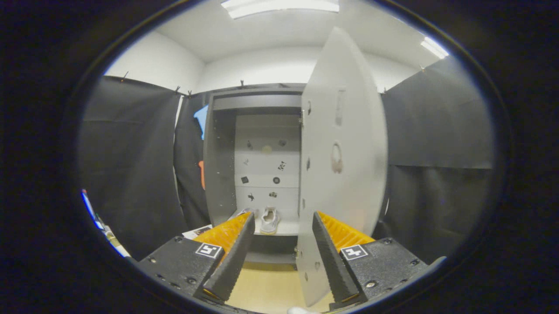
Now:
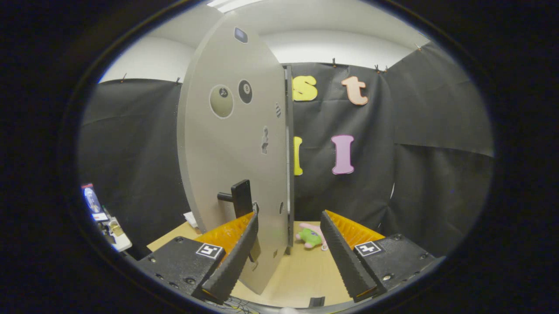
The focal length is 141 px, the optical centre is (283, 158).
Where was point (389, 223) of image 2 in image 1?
[384, 234]
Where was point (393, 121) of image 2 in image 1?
[388, 142]
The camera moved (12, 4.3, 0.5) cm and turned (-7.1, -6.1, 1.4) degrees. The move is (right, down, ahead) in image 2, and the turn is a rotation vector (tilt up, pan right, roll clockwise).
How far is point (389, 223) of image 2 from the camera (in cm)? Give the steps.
Same point in image 1: (384, 234)
Lens distortion: too large to triangulate
Depth ≈ 73.7 cm
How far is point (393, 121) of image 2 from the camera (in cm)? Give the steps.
Same point in image 1: (388, 142)
Lens distortion: too large to triangulate
Depth ≈ 76.3 cm
